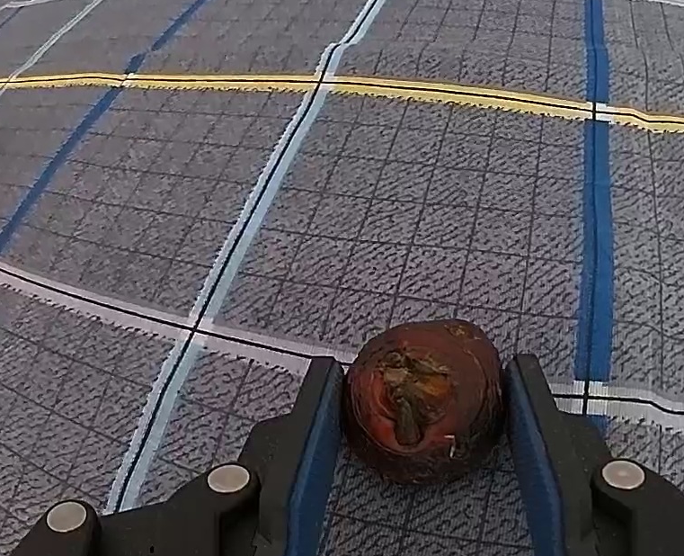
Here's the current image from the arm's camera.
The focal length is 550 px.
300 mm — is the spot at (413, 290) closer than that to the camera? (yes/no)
yes

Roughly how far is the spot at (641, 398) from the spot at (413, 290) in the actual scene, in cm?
6.6 cm

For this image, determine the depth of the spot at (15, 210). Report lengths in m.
0.200 m

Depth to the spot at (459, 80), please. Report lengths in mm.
197 mm

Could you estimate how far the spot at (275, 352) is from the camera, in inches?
5.7 in

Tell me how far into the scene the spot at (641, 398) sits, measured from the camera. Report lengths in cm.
11.7 cm

